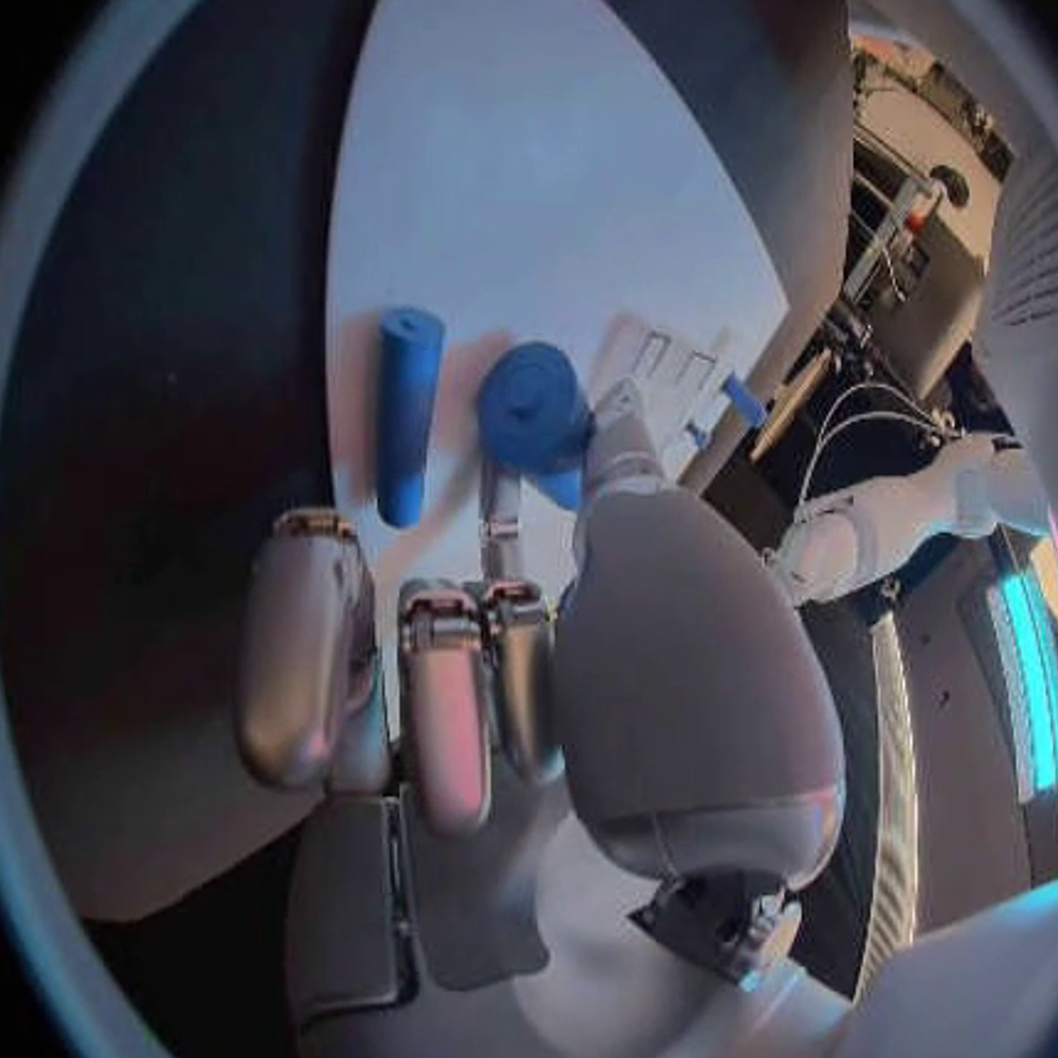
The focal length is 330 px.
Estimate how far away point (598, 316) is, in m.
0.117
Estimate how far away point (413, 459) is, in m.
0.081
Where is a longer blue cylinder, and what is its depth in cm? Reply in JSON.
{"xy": [408, 413], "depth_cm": 7.2}
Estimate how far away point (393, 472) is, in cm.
8.2
